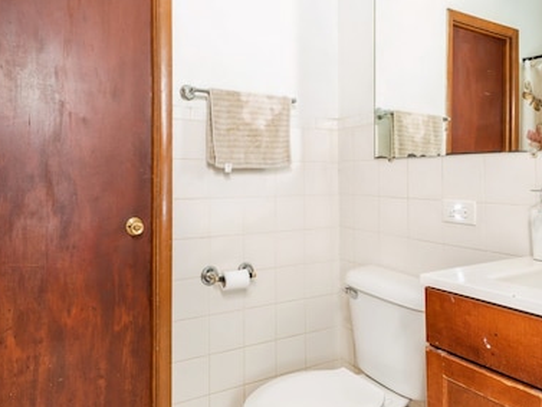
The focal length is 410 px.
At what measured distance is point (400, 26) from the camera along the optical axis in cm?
161

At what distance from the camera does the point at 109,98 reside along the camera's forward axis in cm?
141

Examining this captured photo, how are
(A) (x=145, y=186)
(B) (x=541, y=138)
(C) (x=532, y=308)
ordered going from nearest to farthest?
1. (C) (x=532, y=308)
2. (B) (x=541, y=138)
3. (A) (x=145, y=186)

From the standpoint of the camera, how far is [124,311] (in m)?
1.48

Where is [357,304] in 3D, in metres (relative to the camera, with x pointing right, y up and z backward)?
(0.31, -0.37, -1.54)

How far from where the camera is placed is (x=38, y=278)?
4.37 ft

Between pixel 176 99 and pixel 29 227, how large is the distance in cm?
66

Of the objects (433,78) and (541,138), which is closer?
(541,138)

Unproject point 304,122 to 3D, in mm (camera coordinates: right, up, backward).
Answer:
(145, 363, -1800)

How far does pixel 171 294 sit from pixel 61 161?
23.9 inches

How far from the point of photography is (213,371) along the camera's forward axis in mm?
1615

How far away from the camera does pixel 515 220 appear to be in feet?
4.16

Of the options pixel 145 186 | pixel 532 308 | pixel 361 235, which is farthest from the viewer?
pixel 361 235

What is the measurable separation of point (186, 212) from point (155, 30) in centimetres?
68

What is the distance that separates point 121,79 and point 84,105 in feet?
0.53

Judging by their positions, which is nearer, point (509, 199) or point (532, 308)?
point (532, 308)

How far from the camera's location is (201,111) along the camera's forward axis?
1.54 metres

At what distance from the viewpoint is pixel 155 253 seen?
1.49 metres

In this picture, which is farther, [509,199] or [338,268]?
[338,268]

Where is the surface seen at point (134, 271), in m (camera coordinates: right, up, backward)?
(-0.50, -0.24, -1.49)

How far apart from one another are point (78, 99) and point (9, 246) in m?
0.53

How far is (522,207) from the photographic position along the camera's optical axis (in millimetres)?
1251

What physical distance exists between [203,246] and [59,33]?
0.90 meters
